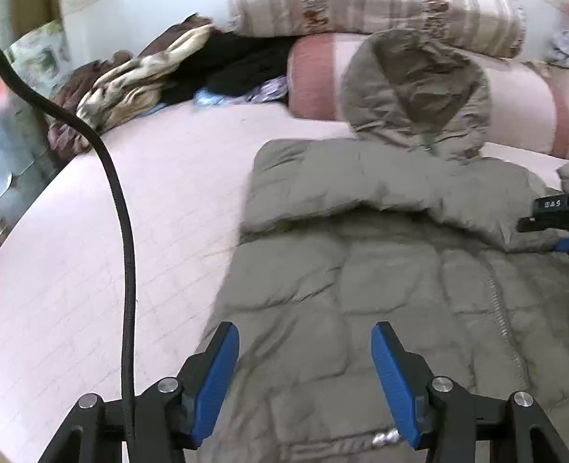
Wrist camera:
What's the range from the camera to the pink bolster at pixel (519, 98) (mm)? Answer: 492 millimeters
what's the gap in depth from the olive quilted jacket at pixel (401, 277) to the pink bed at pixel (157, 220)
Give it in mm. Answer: 128 millimeters
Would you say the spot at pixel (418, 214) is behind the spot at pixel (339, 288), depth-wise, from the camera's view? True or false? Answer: true
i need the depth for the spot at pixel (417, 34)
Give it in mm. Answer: 381 millimeters
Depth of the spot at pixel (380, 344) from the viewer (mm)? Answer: 98 millimeters
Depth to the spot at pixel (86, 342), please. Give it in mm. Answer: 222 millimeters
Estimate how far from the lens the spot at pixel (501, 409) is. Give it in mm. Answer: 55 millimeters
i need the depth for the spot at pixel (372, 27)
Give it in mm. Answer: 537 millimeters
